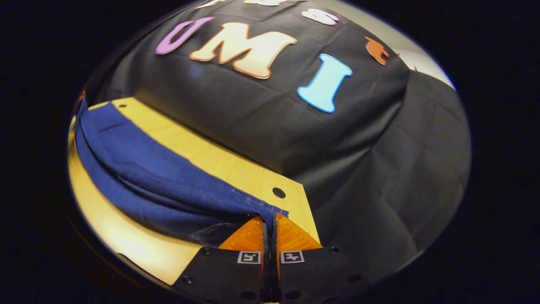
Q1. How far does the camera sit from the spot at (327, 164)?
A1. Approximately 618 millimeters.

Q2. Estimate the camera's range to the spot at (335, 66).
A2. Its depth is about 341 millimeters.

Q3. Given the spot at (267, 128) and the spot at (268, 65), return the one closer to the camera.
A3. The closer one is the spot at (268, 65).

